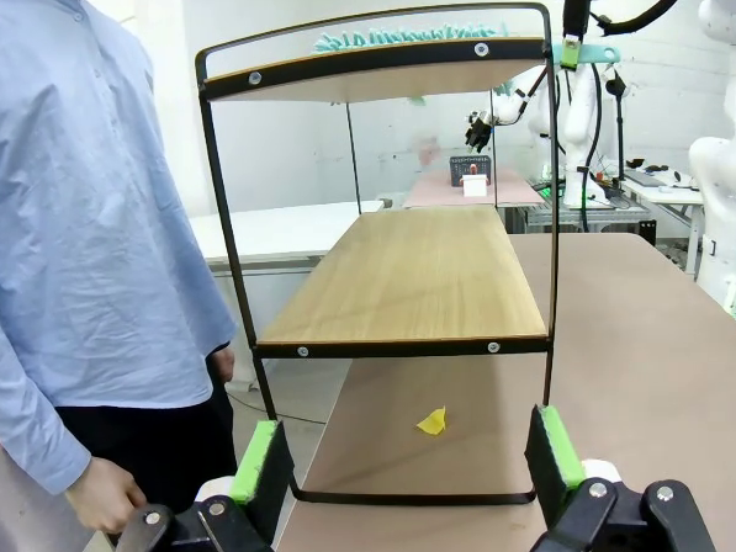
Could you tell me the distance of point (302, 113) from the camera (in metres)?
3.220

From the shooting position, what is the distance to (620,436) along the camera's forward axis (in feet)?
1.216

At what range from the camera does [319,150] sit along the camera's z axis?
11.761 ft

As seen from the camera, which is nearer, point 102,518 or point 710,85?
point 102,518

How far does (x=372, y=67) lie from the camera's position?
0.741 feet

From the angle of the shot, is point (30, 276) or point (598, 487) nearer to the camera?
point (598, 487)

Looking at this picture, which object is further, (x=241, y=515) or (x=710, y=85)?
(x=710, y=85)

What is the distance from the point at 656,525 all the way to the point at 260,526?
0.099 meters

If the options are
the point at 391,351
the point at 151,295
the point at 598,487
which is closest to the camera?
the point at 598,487

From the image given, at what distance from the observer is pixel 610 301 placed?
0.646 meters

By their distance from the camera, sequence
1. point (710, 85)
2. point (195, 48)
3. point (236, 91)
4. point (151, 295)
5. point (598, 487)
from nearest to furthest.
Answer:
point (598, 487), point (236, 91), point (151, 295), point (195, 48), point (710, 85)

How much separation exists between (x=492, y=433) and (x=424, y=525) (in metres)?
0.132

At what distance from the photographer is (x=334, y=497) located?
0.352 m

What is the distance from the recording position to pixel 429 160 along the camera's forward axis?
3517 millimetres

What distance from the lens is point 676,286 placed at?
0.667 metres

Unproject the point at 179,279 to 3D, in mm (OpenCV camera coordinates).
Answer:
(-257, 3, 572)

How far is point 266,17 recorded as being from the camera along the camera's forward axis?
97.19 inches

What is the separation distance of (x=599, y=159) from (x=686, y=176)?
1.839 ft

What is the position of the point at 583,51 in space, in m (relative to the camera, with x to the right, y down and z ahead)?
(0.273, -0.289, 0.474)

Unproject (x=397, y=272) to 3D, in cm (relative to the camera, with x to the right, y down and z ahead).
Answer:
(2.6, -0.3, 40.0)

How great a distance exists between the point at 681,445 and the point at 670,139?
376.2cm

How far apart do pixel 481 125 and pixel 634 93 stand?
2.029 metres

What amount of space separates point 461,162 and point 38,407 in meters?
2.062
